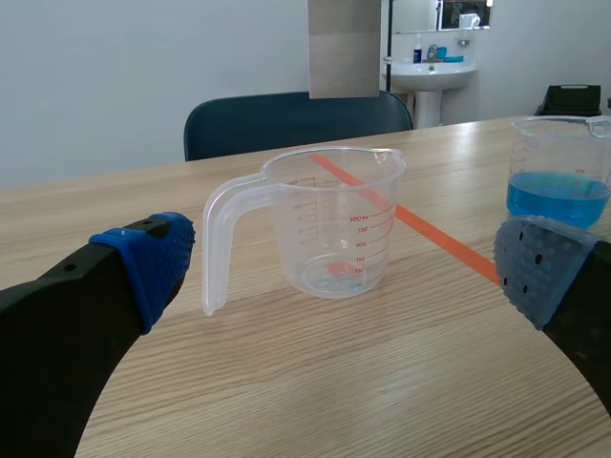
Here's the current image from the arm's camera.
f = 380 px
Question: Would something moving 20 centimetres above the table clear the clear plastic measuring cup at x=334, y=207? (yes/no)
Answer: Yes

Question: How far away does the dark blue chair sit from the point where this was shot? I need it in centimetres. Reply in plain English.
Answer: 67.5 centimetres, roughly.

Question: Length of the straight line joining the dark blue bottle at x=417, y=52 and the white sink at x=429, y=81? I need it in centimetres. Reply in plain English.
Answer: I'd say 33.0 centimetres.

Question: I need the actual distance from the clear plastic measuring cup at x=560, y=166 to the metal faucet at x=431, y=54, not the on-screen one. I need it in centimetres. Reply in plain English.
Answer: It's about 240.9 centimetres.

